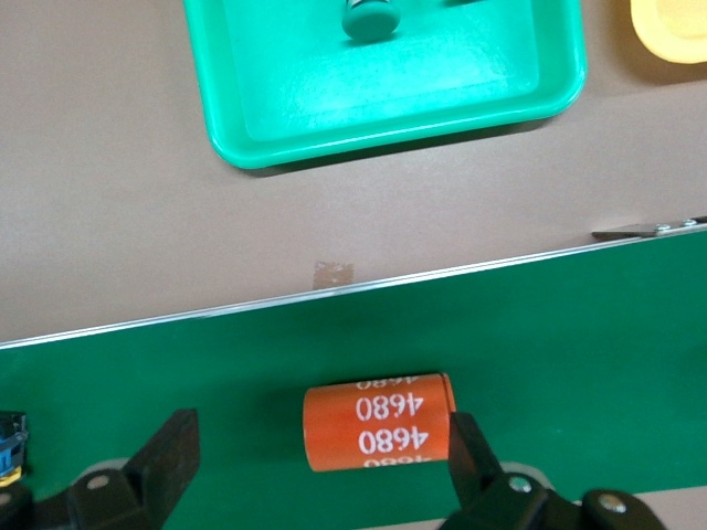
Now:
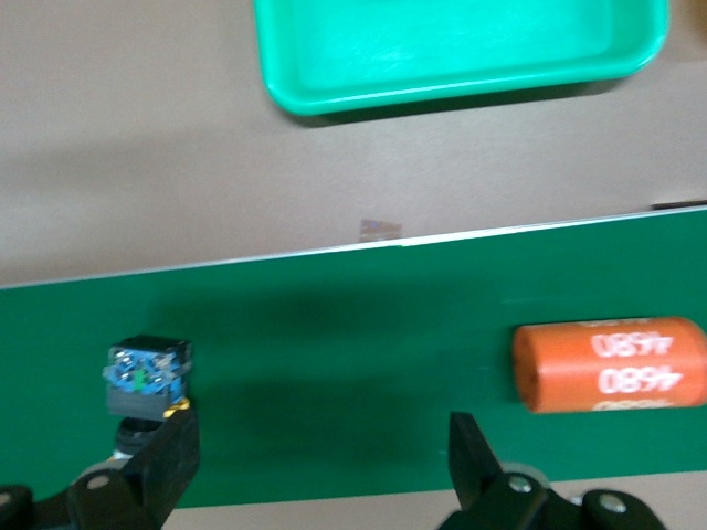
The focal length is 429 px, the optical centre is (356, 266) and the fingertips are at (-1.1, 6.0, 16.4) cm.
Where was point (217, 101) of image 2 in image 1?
[169, 157]
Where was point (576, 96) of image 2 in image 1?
[511, 134]
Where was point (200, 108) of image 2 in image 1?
[154, 165]
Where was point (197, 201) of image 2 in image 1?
[156, 253]
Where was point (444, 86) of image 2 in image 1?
[382, 134]
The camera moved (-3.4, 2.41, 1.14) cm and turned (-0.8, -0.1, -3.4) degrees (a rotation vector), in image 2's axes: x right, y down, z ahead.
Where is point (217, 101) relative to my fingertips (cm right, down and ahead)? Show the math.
In image 1: (169, 157)
Lens distortion: small
With the camera's turn undone = (169, 157) rotated by (0.8, 0.1, 3.4) degrees = (176, 140)
Disparity in x = 176 - 217 = -41 px
Pixels from centre = 176 - 356 = -180 px
Depth = (focal length * move right - pixels from centre * move ahead) / disparity = (429 * (-3.4) - (-180) * 1.14) / (-41) = (-1458.6 - (-205.2)) / (-41) = -1253.4 / (-41) = 30.6 cm
Right of the camera: about -10.1 cm
Down from the camera: about -12.0 cm
From the fingertips = (right, down, depth) - fingertips = (-10.1, -12.0, 30.6) - (-1.1, 6.0, 16.4) = (-9.0, -18.0, 14.2) cm
Between the fingers? no
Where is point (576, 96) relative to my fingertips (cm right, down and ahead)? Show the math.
In image 1: (511, 134)
Lens distortion: small
With the camera's turn undone = (511, 134) rotated by (0.8, 0.1, 3.4) degrees = (520, 137)
Disparity in x = 520 - 576 = -56 px
Pixels from centre = 520 - 356 = 164 px
Depth = (focal length * move right - pixels from centre * move ahead) / disparity = (429 * (-3.4) - 164 * 1.14) / (-56) = (-1458.6 - 186.96) / (-56) = -1645.56 / (-56) = 29.4 cm
Right of the camera: about 15.2 cm
Down from the camera: about -11.9 cm
From the fingertips = (right, down, depth) - fingertips = (15.2, -11.9, 29.4) - (-1.1, 6.0, 16.4) = (16.3, -17.9, 13.0) cm
Between the fingers? no
